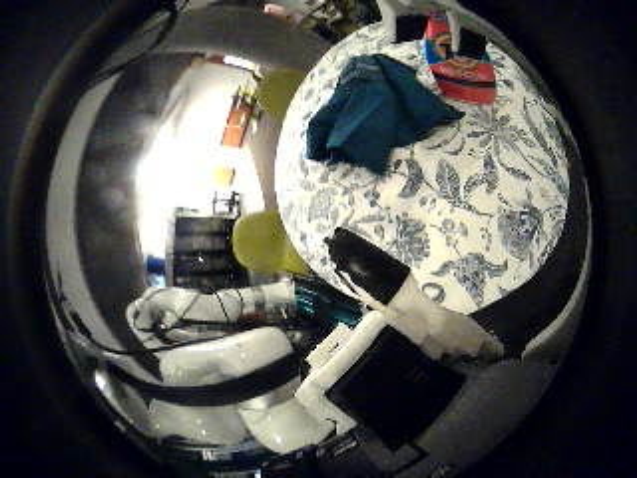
Which is the more faraway one, the crumpled dark teal cloth at 373,112 or the spot at pixel 271,263? Return JSON.
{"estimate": "spot at pixel 271,263"}

Which is the more faraway one, the spot at pixel 247,279 or the spot at pixel 403,180? Return JSON.
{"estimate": "spot at pixel 247,279"}

Which is the more faraway one, the spot at pixel 245,210 or the spot at pixel 273,134? Return JSON.
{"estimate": "spot at pixel 245,210"}

Which is the more faraway one, the spot at pixel 206,228 or the spot at pixel 379,182? Return JSON.
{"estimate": "spot at pixel 206,228"}

What is the distance between the crumpled dark teal cloth at 373,112 and the spot at pixel 379,182, measured point to point? Measure in centimeters. Return JSON.
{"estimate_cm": 13}

Tell me how far it is between the spot at pixel 247,279 and the spot at pixel 273,134. Measure in centimeters. Return JSON.
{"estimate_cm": 316}

